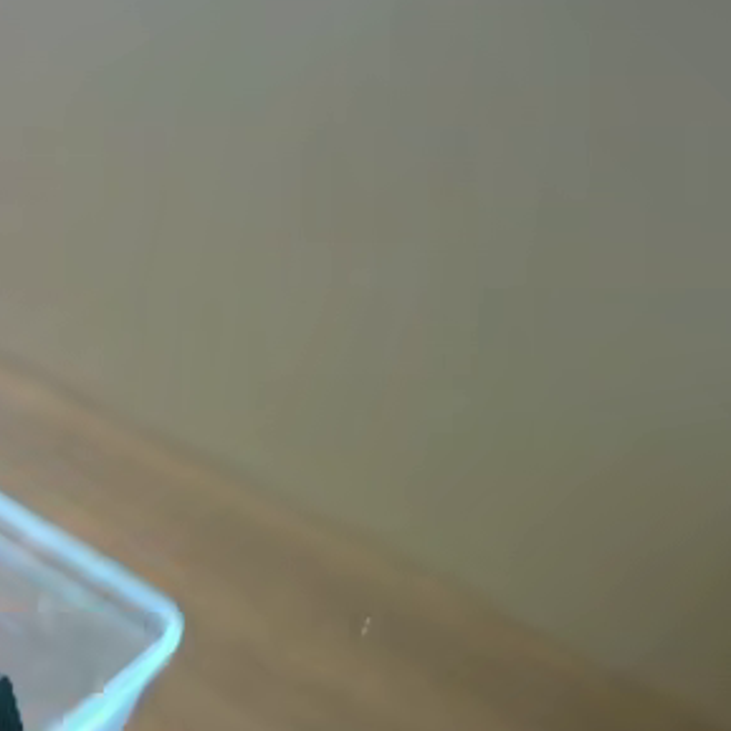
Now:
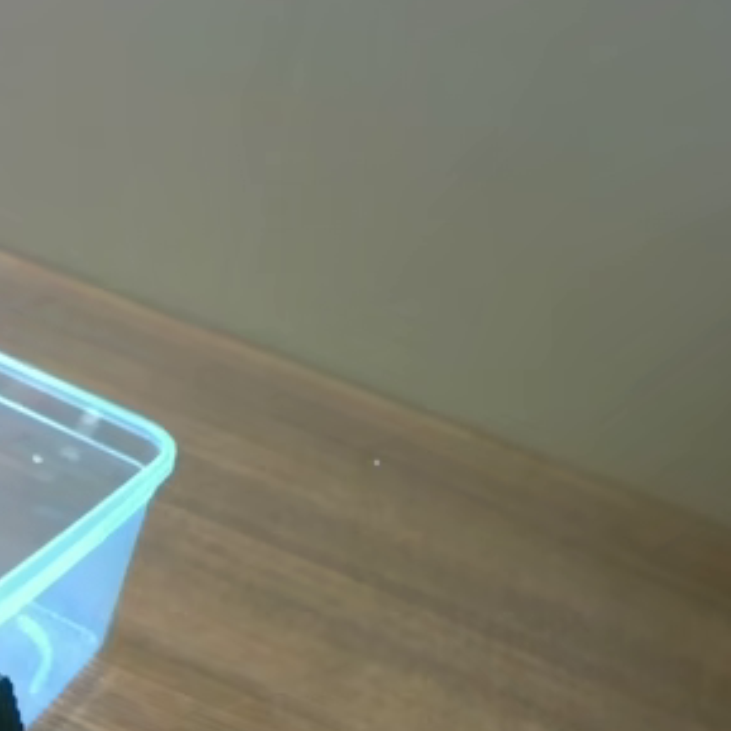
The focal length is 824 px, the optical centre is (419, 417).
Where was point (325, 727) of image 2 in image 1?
out of view
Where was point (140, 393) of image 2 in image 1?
[147, 539]
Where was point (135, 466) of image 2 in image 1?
[143, 640]
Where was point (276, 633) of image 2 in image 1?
out of view
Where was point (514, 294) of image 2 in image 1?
[512, 475]
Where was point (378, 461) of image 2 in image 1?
[367, 627]
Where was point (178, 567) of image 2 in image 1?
[164, 728]
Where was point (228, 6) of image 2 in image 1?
[277, 193]
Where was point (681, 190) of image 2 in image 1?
[675, 397]
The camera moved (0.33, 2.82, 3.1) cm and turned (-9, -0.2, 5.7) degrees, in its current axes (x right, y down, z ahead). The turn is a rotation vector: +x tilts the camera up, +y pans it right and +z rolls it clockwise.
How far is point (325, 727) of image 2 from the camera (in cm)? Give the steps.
Same point in image 1: out of view, so can't triangulate
Estimated depth ≈ 33.6 cm
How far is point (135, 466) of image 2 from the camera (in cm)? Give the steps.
Same point in image 1: (143, 640)
Lens distortion: small
With the camera's turn undone = (143, 640) rotated by (9, 0.2, -5.7) degrees = (171, 531)
Parallax in y = 531 - 466 = 65 px
Pixels from centre = 531 - 417 = 114 px
Depth = (focal length * move down - pixels from centre * move ahead) / parallax = (824 * 2.82 - 114 * 3.1) / 65 = (2323.68 - 353.4) / 65 = 1970.28 / 65 = 30.3 cm
